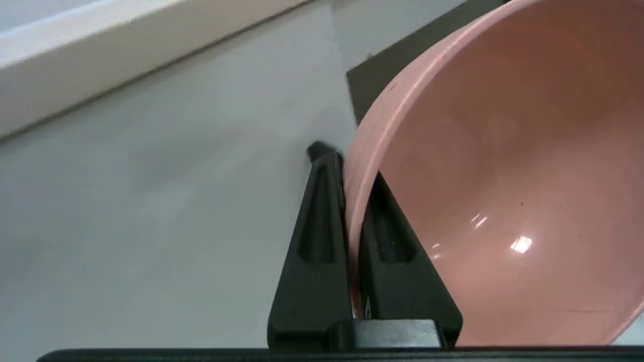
the spot at (x=298, y=286) z distance from camera: 0.07m
nearer to lens (the spot at (x=592, y=176) / the spot at (x=307, y=331)): the spot at (x=307, y=331)
the pink bowl at (x=503, y=191) depth value: 0.16m
the spot at (x=252, y=97) observed depth: 0.18m
depth to the spot at (x=81, y=338): 0.16m
the spot at (x=559, y=267) z distance from camera: 0.15m
